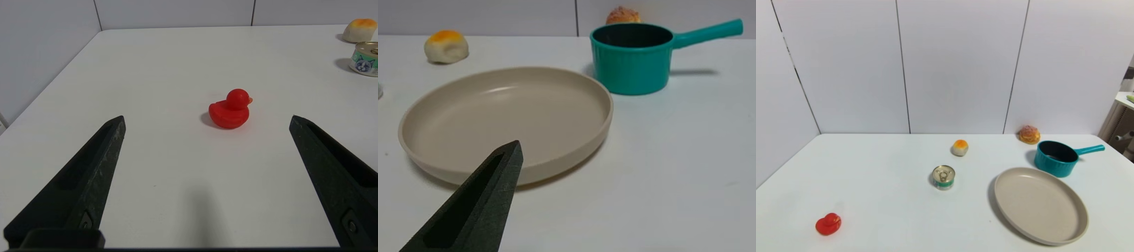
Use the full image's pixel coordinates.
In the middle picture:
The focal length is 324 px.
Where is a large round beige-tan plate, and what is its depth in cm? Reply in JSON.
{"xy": [444, 168], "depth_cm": 26.1}
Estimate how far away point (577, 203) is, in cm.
27.6
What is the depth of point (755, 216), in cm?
26.6
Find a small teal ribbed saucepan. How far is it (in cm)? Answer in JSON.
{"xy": [633, 61], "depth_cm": 39.7}
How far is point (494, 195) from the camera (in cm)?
9.7
